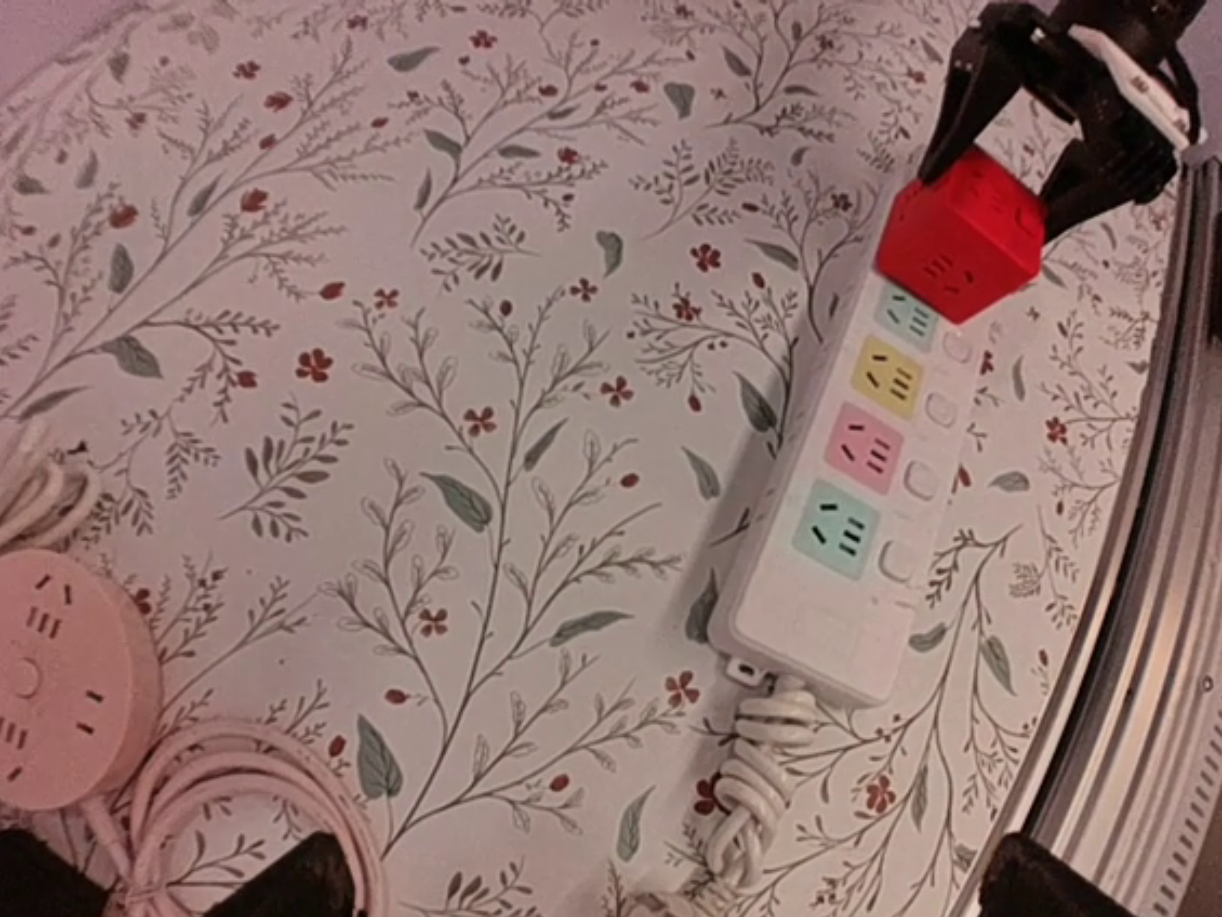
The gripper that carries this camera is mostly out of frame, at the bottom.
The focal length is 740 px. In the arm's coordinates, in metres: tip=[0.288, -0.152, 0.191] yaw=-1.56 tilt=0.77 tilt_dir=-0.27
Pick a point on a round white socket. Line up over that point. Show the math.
Round white socket: pixel (35, 682)
Spot straight below the gripper: (540, 785)
Offset right in the image ≈ -0.199 m
Offset up in the image ≈ 0.020 m
Image right, in the arm's axes = (cos(yaw), sin(yaw)) = (cos(-1.56), sin(-1.56)) = (0.011, -1.000)
Image up, in the arm's axes = (-sin(yaw), cos(yaw)) = (1.000, 0.011)
Move = offset right × image right + offset up × image up = -0.199 × (0.011, -1.000) + 0.020 × (1.000, 0.011) = (0.018, 0.199) m
Target = tip + move = (0.288, -0.152) + (0.018, 0.199) = (0.306, 0.047) m
Distance to move = √(0.018² + 0.199²) = 0.200 m
Already lined up (within 0.02 m)? 0.200 ≥ 0.02, so no
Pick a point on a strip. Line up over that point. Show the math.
Strip: pixel (911, 567)
Spot straight below the gripper: (540, 785)
Offset right in the image ≈ 0.151 m
Offset up in the image ≈ 0.088 m
Image right, in the arm's axes = (cos(yaw), sin(yaw)) = (cos(-1.56), sin(-1.56)) = (0.011, -1.000)
Image up, in the arm's axes = (-sin(yaw), cos(yaw)) = (1.000, 0.011)
Move = offset right × image right + offset up × image up = 0.151 × (0.011, -1.000) + 0.088 × (1.000, 0.011) = (0.090, -0.150) m
Target = tip + move = (0.288, -0.152) + (0.090, -0.150) = (0.378, -0.302) m
Distance to move = √(0.090² + (-0.150)²) = 0.175 m
Already lined up (within 0.02 m)? 0.175 ≥ 0.02, so no
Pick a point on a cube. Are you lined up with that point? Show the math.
Cube: pixel (961, 234)
Spot straight below the gripper: (540, 785)
Offset right in the image ≈ 0.168 m
Offset up in the image ≈ 0.231 m
Image right, in the arm's axes = (cos(yaw), sin(yaw)) = (cos(-1.56), sin(-1.56)) = (0.011, -1.000)
Image up, in the arm's axes = (-sin(yaw), cos(yaw)) = (1.000, 0.011)
Move = offset right × image right + offset up × image up = 0.168 × (0.011, -1.000) + 0.231 × (1.000, 0.011) = (0.233, -0.165) m
Target = tip + move = (0.288, -0.152) + (0.233, -0.165) = (0.521, -0.317) m
Distance to move = √(0.233² + (-0.165)²) = 0.286 m
Lined up (within 0.02 m)? 0.286 ≥ 0.02, so no
